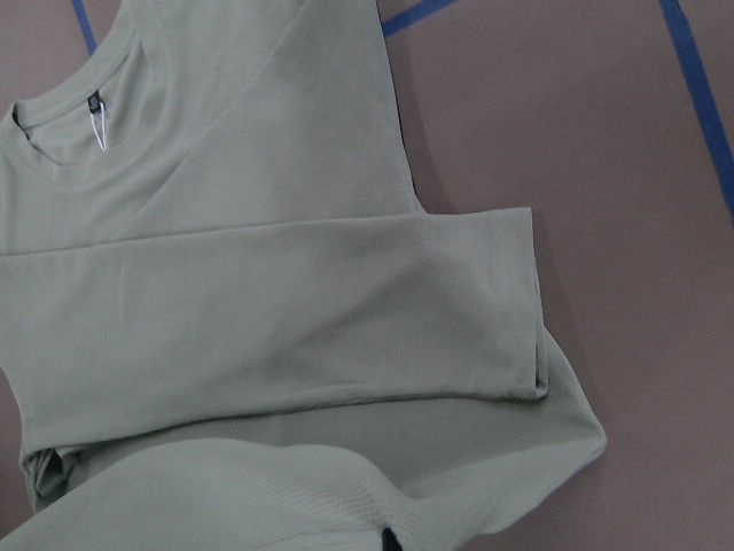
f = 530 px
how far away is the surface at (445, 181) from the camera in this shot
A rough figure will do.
Estimated at 14 in.
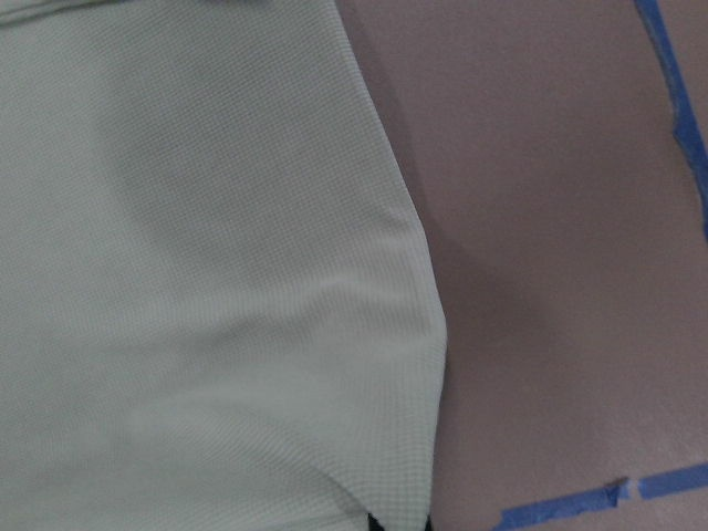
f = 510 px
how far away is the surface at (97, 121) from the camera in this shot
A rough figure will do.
Estimated at 10 in.
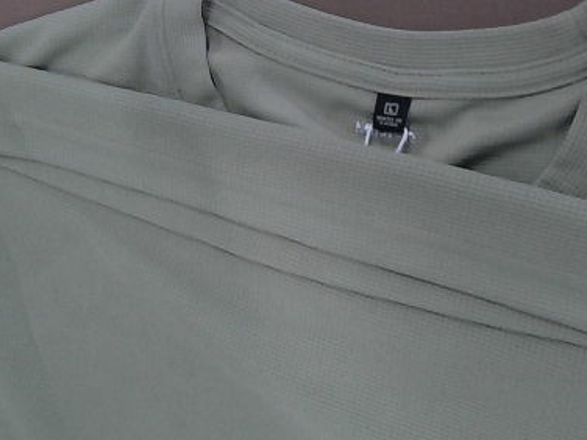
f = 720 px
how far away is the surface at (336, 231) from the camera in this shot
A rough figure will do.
Estimated at 12 in.
